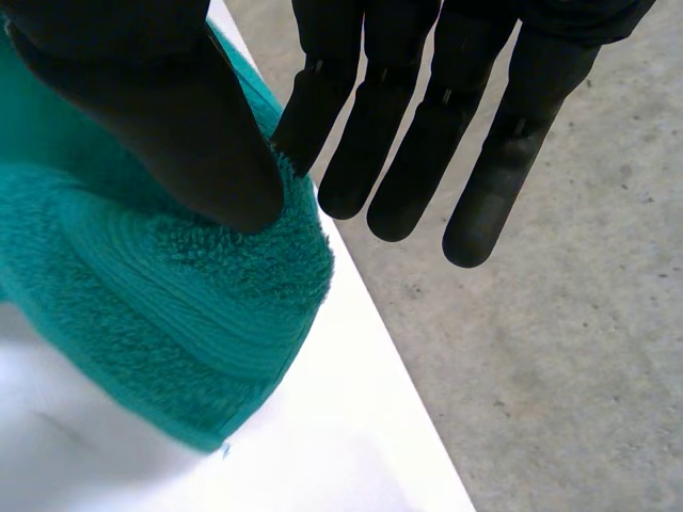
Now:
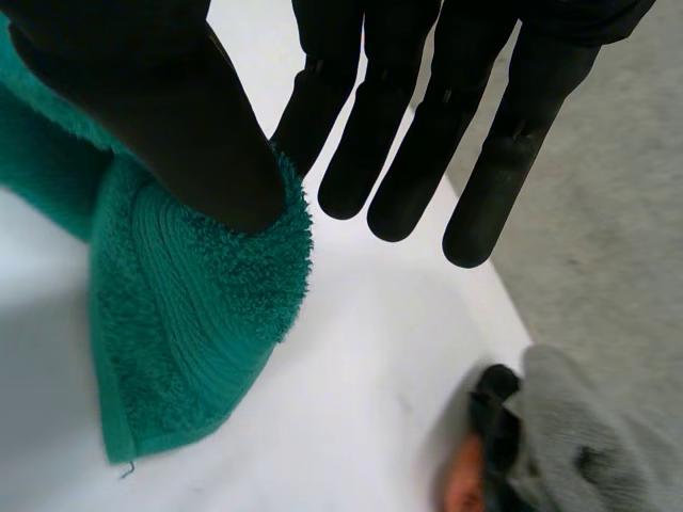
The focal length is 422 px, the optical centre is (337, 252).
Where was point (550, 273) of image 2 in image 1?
[478, 414]
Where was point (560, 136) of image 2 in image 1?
[480, 278]
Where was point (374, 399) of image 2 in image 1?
out of view
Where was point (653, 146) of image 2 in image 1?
[562, 294]
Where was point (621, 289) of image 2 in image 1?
[547, 434]
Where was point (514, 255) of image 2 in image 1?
[443, 393]
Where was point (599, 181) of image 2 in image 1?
[517, 324]
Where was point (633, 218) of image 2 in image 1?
[551, 362]
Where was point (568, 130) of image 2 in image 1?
[486, 273]
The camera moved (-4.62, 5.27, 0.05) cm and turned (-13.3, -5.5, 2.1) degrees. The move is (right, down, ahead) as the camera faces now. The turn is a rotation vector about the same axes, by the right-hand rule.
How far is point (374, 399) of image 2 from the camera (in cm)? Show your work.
Match in image 1: out of view, so can't triangulate
Estimated depth ~ 32.9 cm
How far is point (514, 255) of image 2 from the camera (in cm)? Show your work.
Match in image 1: (443, 393)
Lens distortion: small
Corrected for the turn = (443, 393) rotated by (13.3, 5.5, -2.1) degrees = (484, 288)
Parallax in y = 288 - 255 = 33 px
Pixels from centre = 288 - 252 = 36 px
Depth = (focal length * move down - pixels from centre * move ahead) / parallax = (422 * 5.27 - 36 * 0.05) / 33 = (2223.94 - 1.8) / 33 = 2222.14 / 33 = 67.3 cm
